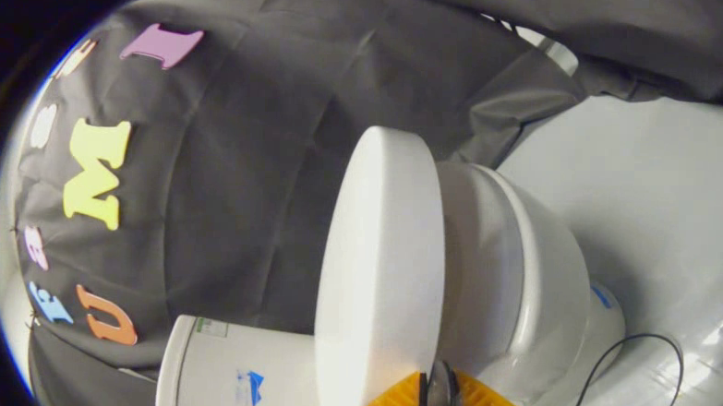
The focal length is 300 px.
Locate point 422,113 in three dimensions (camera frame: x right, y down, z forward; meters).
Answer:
(0.174, -0.334, 0.897)

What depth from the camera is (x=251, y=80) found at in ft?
2.62

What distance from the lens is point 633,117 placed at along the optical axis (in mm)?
462

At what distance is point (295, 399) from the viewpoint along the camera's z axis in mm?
405

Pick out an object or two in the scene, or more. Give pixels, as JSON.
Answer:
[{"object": "thin black cable", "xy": [680, 377]}]

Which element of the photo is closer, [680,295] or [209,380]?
[680,295]

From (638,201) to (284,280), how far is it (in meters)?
1.12

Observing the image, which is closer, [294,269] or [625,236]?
[625,236]

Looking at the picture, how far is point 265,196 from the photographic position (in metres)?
0.95

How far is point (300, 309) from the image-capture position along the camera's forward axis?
3.683 ft

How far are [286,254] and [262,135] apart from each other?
1.560 feet

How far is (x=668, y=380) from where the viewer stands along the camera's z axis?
17.2 cm

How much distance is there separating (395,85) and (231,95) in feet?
1.66

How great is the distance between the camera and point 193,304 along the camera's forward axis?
0.96 meters

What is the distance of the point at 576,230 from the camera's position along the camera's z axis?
522 millimetres

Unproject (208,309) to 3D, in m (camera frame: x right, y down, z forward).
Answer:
(-0.635, 0.425, 0.989)

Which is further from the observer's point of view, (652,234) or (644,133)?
(644,133)

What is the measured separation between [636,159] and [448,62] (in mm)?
607
